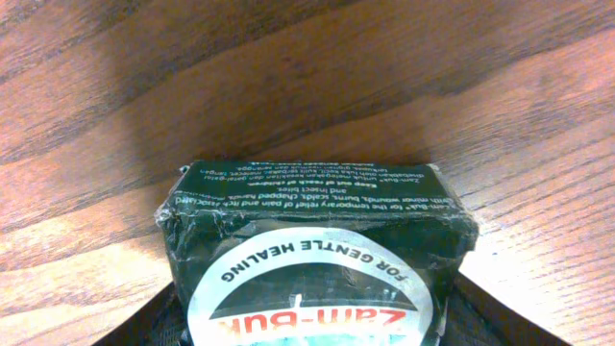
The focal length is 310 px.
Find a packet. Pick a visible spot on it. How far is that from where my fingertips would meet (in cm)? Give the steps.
Where the fingertips would meet: pixel (304, 286), depth ≈ 9.5 cm
Packet: pixel (319, 246), depth ≈ 6.2 cm
Ahead = object depth - fingertip depth = 6.2 - 9.5 = -3.3 cm
Right of the fingertips ≈ 0.3 cm
Down from the fingertips ≈ -2.0 cm
Total distance = sqrt(ahead^2 + right^2 + down^2) = sqrt((-3.3)^2 + 0.3^2 + (-2.0)^2) = 3.9 cm
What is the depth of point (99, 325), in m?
0.110
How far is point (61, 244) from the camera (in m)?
0.094
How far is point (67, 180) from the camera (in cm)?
8.5
